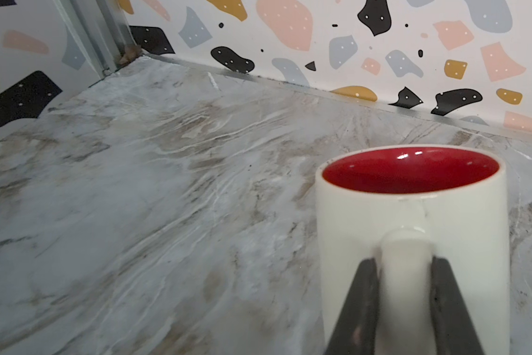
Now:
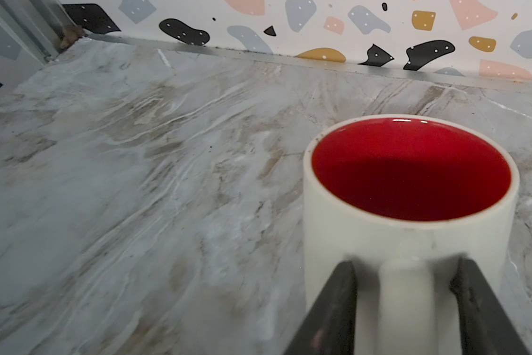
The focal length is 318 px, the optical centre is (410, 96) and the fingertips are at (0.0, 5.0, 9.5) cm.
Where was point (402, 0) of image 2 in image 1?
[437, 49]
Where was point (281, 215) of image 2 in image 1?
[313, 238]
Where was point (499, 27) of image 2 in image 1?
[526, 82]
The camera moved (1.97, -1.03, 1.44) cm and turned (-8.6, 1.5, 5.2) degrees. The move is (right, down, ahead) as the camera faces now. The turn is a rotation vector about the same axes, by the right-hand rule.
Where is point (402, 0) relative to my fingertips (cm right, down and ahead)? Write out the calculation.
In image 1: (437, 49)
Lens distortion: small
Without the rotation = (437, 49) rotated by (8.6, -1.5, -5.2) degrees = (423, -3)
Shift in x = 423 - 402 = 21 px
Pixels from centre = 423 - 410 = 13 px
Depth = (focal length · move right - pixels from centre · move ahead) / shift = (318 · 1.97 - 13 · 1.44) / 21 = (626.46 - 18.72) / 21 = 607.74 / 21 = 28.9 cm
Right of the camera ≈ -0.7 cm
Down from the camera ≈ -8.2 cm
Offset = (right, down, depth) - fingertips = (-0.7, -8.2, 28.9) - (0.0, 5.0, 9.5) = (-0.7, -13.2, 19.4) cm
Would closing now pinch that exact spot? no
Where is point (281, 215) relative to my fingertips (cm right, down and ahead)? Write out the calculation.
In image 1: (313, 238)
Lens distortion: small
Without the rotation = (313, 238) rotated by (8.6, -1.5, -5.2) degrees = (320, 193)
Shift in x = 320 - 281 = 39 px
Pixels from centre = 320 - 410 = -90 px
Depth = (focal length · move right - pixels from centre · move ahead) / shift = (318 · 1.97 - (-90) · 1.44) / 39 = (626.46 - (-129.6)) / 39 = 756.06 / 39 = 19.4 cm
Right of the camera ≈ -7.8 cm
Down from the camera ≈ 6.7 cm
Offset = (right, down, depth) - fingertips = (-7.8, 6.7, 19.4) - (0.0, 5.0, 9.5) = (-7.8, 1.7, 9.9) cm
Would closing now pinch that exact spot? no
